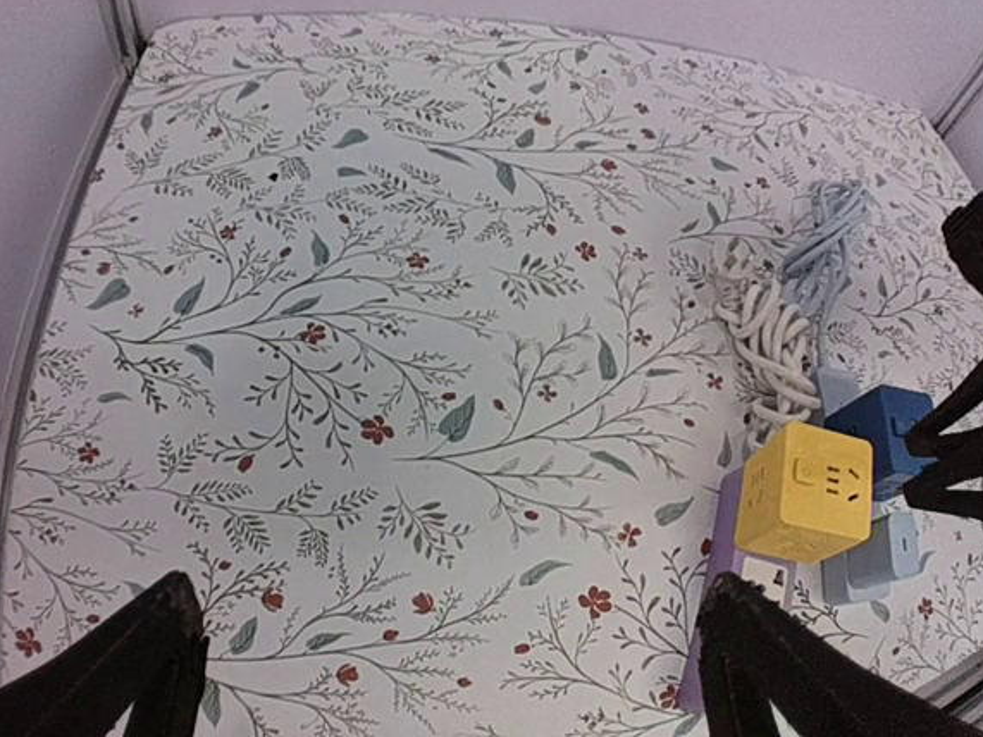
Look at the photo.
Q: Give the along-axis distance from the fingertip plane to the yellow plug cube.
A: 12.3 cm
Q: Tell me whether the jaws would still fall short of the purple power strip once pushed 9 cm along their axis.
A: yes
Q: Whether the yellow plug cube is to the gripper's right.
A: yes
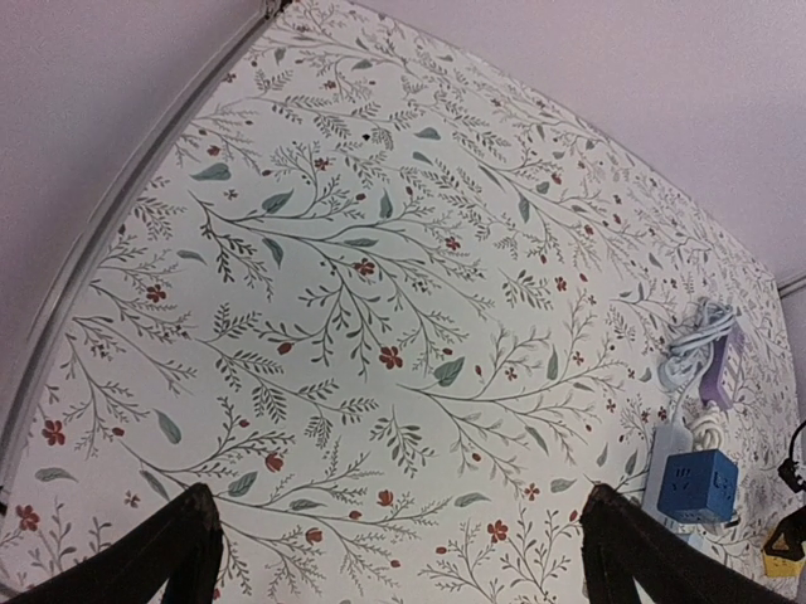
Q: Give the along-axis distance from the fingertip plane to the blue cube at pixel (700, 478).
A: 14.2 cm
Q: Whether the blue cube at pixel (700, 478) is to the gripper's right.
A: yes
